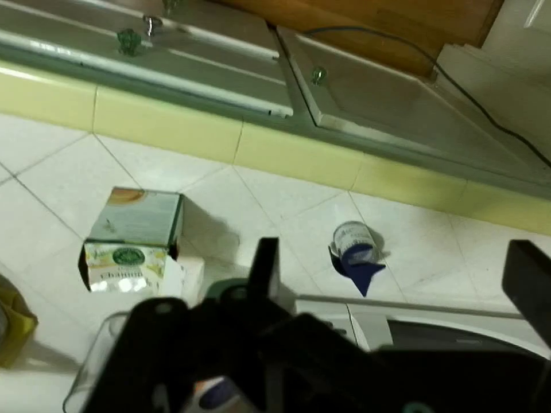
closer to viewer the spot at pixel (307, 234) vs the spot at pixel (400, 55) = The spot at pixel (307, 234).
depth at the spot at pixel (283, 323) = 9.6 cm.
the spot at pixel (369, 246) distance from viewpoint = 57.2 cm.
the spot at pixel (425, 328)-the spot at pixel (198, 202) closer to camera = The spot at pixel (198, 202).
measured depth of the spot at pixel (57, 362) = 73.8 cm.
